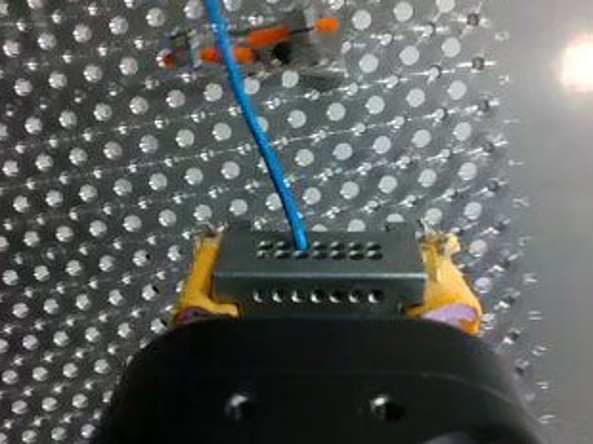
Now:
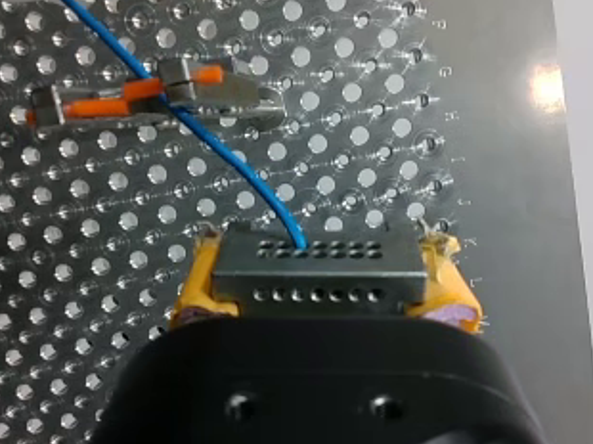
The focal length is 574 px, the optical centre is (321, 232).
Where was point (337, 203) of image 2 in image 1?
[392, 162]
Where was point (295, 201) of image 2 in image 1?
[352, 160]
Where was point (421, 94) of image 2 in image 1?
[477, 58]
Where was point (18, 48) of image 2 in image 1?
[97, 8]
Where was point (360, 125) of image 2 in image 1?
[417, 87]
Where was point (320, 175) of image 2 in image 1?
[377, 135]
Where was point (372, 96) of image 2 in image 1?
[428, 59]
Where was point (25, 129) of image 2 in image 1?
[102, 86]
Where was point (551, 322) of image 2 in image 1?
out of view
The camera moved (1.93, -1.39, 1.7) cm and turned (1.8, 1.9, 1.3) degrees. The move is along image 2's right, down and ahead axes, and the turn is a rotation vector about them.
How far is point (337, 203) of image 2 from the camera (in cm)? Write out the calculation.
Match in image 1: (392, 162)
Lens distortion: small
Without the rotation = (392, 162) rotated by (-1.8, -1.9, -1.3) degrees = (371, 179)
Disparity in x = 371 - 337 = 34 px
Pixels from centre = 371 - 321 = 50 px
Depth = (focal length · move right - pixels from centre · move ahead) / disparity = (574 · 1.93 - 50 · 1.7) / 34 = (1107.82 - 85) / 34 = 1022.82 / 34 = 30.1 cm
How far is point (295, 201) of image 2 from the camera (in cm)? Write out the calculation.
Match in image 1: (352, 160)
Lens distortion: small
Without the rotation = (352, 160) rotated by (-1.8, -1.9, -1.3) degrees = (331, 178)
Disparity in x = 331 - 295 = 36 px
Pixels from centre = 331 - 321 = 10 px
Depth = (focal length · move right - pixels from centre · move ahead) / disparity = (574 · 1.93 - 10 · 1.7) / 36 = (1107.82 - 17) / 36 = 1090.82 / 36 = 30.3 cm
